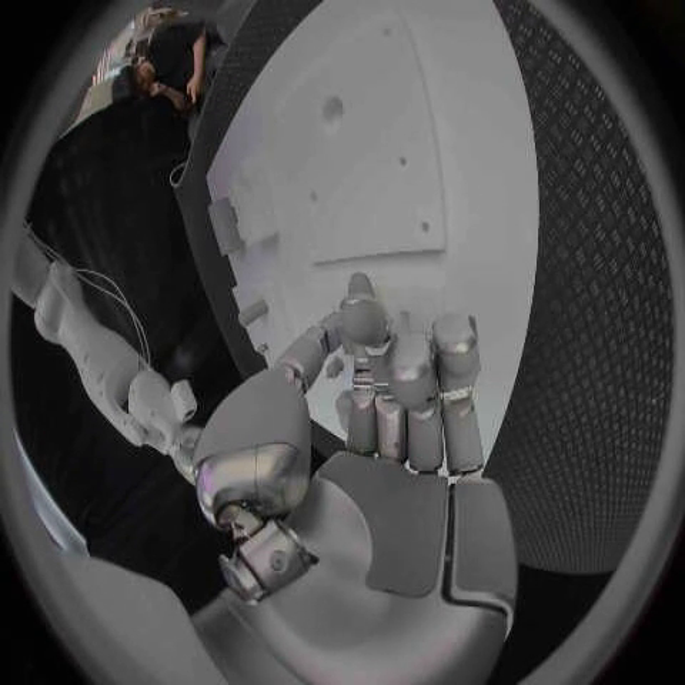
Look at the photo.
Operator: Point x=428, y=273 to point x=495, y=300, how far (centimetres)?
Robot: 4.1 centimetres
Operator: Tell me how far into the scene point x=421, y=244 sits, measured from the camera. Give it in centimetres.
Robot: 9.6 centimetres
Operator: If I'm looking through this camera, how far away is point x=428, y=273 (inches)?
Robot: 4.2 inches
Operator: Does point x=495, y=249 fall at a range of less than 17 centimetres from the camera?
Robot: Yes
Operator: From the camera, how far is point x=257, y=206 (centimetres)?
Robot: 15.1 centimetres
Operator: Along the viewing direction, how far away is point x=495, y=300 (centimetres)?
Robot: 8.8 centimetres
